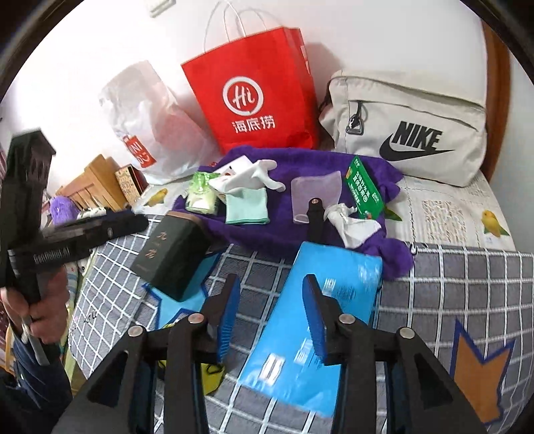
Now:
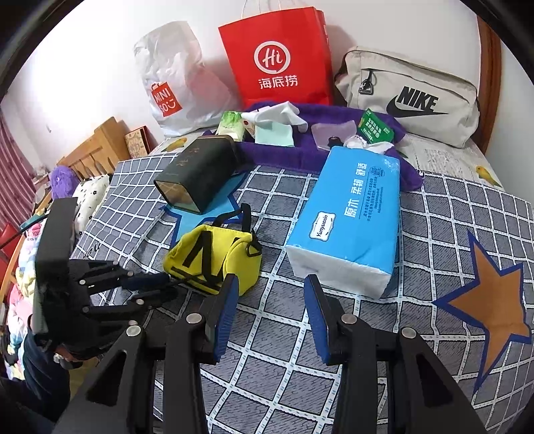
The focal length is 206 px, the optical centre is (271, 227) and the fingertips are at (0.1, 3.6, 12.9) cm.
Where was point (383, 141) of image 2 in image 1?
[369, 218]
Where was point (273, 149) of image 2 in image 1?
[240, 232]
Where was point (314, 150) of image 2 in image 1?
[285, 235]
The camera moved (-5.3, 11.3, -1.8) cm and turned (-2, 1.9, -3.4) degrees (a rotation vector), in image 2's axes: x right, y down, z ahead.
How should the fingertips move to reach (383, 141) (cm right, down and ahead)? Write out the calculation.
In image 1: (369, 218)
Lens distortion: too large to triangulate
Estimated depth ≈ 24.6 cm
Right of the camera ≈ 16.1 cm
Down from the camera ≈ -12.3 cm
From the fingertips = (right, down, depth) - fingertips = (16.1, -12.3, 24.6) - (0.1, 3.6, 12.9) = (16.0, -15.9, 11.7) cm
Between the fingers? no
